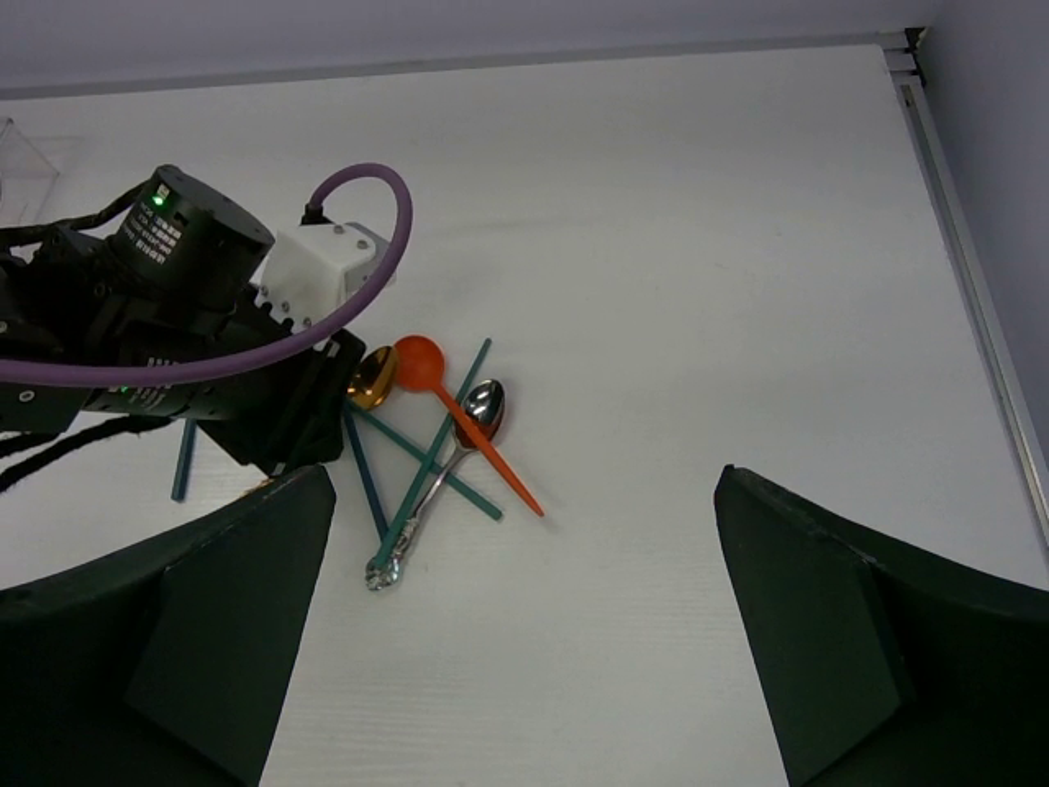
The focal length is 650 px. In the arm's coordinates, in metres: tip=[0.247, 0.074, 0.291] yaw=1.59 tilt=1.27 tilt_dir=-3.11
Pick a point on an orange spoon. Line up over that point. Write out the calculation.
Orange spoon: at (420, 373)
Going straight down, the gripper lands at: (557, 605)
Gap right in the image: about -0.098 m
Gap up in the image: about 0.166 m
Image right, in the arm's axes = (cos(yaw), sin(yaw)) = (cos(1.59), sin(1.59)) = (-0.019, 1.000)
Image up, in the arm's axes = (-sin(yaw), cos(yaw)) = (-1.000, -0.019)
Move = gap right * image right + gap up * image up = -0.098 * (-0.019, 1.000) + 0.166 * (-1.000, -0.019) = (-0.164, -0.101) m
New position = tip + move = (0.247, 0.074) + (-0.164, -0.101) = (0.083, -0.027) m
Length of the move = sqrt((-0.164)^2 + (-0.101)^2) = 0.193 m
Lined up to begin with (within 0.02 m)? 0.193 >= 0.02, so no
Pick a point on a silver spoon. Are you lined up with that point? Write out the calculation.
Silver spoon: at (485, 402)
Going straight down, the gripper lands at: (557, 605)
Gap right in the image: about -0.046 m
Gap up in the image: about 0.134 m
Image right, in the arm's axes = (cos(yaw), sin(yaw)) = (cos(1.59), sin(1.59)) = (-0.019, 1.000)
Image up, in the arm's axes = (-sin(yaw), cos(yaw)) = (-1.000, -0.019)
Move = gap right * image right + gap up * image up = -0.046 * (-0.019, 1.000) + 0.134 * (-1.000, -0.019) = (-0.133, -0.049) m
New position = tip + move = (0.247, 0.074) + (-0.133, -0.049) = (0.114, 0.025) m
Length of the move = sqrt((-0.133)^2 + (-0.049)^2) = 0.142 m
Lined up (within 0.02 m)? 0.142 >= 0.02, so no
